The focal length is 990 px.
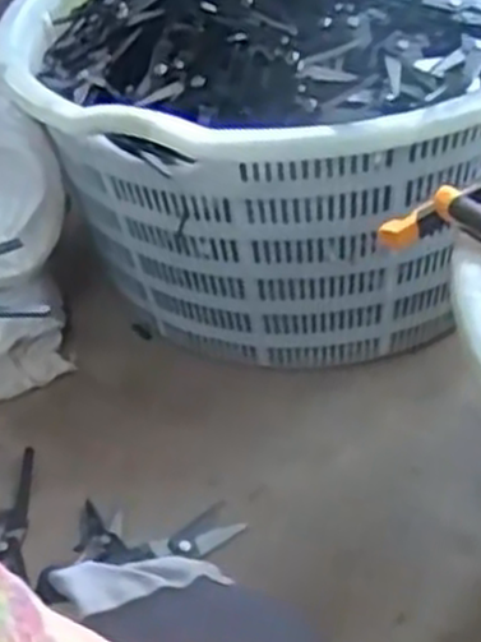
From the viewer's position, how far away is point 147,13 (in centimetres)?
105.8

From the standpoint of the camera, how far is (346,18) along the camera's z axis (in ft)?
3.069

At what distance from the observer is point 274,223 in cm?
93.9

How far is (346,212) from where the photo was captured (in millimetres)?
935

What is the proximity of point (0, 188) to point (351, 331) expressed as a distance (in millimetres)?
387

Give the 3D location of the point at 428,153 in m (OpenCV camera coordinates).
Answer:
(0.171, -0.151, 0.913)

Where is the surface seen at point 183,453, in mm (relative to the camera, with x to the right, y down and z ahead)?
(-60, 139, 1020)

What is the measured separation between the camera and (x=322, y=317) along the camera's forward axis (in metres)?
1.021

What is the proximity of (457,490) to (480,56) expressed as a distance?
1.298 ft

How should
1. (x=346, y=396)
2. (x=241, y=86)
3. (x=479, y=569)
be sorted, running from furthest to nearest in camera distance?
(x=346, y=396) → (x=241, y=86) → (x=479, y=569)

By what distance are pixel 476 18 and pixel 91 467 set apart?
580 millimetres

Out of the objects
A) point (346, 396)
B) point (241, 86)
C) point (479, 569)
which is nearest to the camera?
point (479, 569)

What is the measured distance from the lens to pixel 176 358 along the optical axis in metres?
1.140

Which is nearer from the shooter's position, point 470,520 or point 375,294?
point 470,520

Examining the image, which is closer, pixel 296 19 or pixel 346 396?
pixel 296 19

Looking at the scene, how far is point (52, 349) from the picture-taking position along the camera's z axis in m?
1.117

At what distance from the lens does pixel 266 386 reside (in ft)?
3.547

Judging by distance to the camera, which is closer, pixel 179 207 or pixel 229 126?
pixel 229 126

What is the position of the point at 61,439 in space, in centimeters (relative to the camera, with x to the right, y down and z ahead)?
(-19.1, 12.7, 104.9)

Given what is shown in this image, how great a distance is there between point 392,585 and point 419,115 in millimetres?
411

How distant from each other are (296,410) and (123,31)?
44.0cm

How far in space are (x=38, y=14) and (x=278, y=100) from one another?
1.452 ft

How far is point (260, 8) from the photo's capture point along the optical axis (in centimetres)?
95.7
